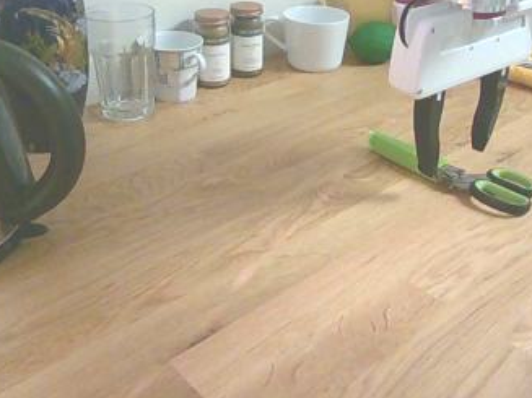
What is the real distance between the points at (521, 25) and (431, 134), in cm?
15.1
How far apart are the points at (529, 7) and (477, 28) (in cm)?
8.2
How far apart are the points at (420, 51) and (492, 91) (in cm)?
15.4
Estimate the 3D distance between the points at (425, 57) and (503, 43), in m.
0.124
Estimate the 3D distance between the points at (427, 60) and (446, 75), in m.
0.038
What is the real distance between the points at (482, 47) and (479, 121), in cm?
10.7
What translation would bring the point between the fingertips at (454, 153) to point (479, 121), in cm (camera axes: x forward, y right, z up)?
1.4, 3.0, 3.5
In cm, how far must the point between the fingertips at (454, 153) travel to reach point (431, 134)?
7.1
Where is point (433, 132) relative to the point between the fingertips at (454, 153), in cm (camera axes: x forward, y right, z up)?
-6.0, -3.4, 2.5
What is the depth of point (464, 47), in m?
0.592
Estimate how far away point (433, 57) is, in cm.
56.4
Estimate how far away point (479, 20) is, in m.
0.584
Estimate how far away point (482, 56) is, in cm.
61.7
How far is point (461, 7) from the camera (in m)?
0.572
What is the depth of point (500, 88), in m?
0.674
